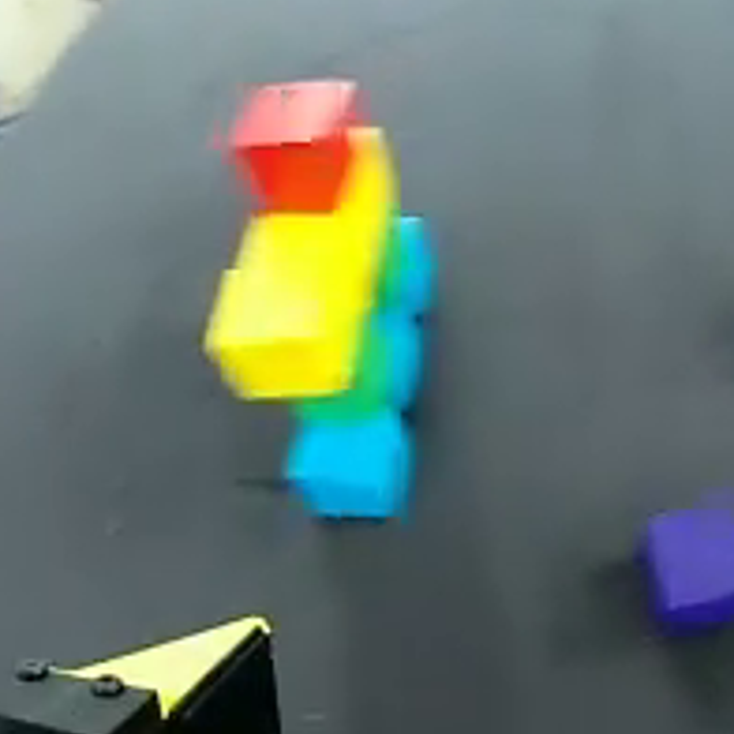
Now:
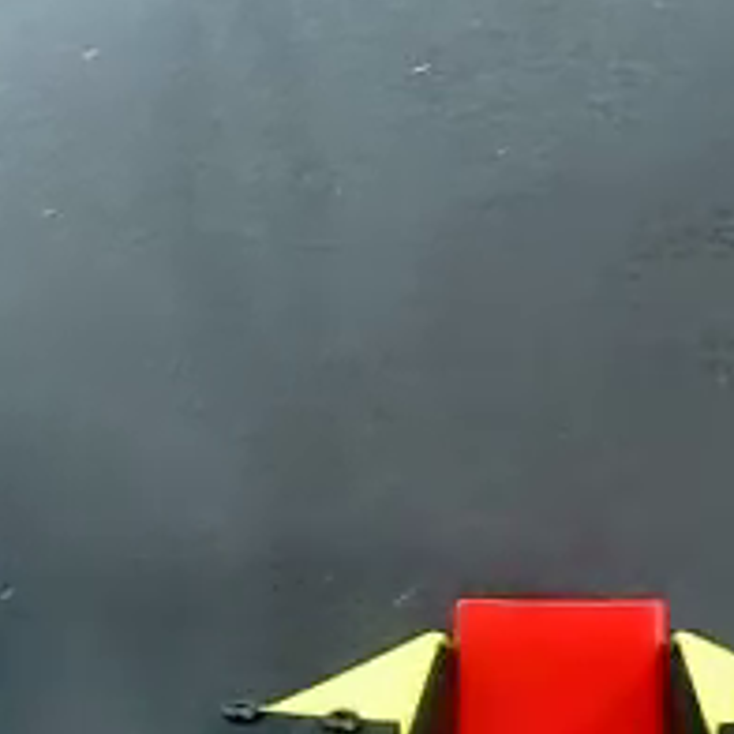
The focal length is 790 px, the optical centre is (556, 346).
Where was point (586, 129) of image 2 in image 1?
out of view
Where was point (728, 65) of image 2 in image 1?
out of view
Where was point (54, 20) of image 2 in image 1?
[512, 45]
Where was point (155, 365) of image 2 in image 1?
[598, 209]
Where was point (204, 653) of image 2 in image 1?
[612, 324]
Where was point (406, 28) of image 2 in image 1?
[731, 101]
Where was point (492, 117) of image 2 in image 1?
out of view
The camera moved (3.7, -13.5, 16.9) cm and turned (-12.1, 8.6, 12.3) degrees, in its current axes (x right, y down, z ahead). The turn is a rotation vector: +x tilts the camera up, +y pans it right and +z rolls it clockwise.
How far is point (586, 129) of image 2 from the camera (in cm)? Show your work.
Match in image 1: out of view, so can't triangulate
Estimated depth ≈ 18.0 cm
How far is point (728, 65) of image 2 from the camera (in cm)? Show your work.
Match in image 1: out of view, so can't triangulate
Estimated depth ≈ 18.6 cm
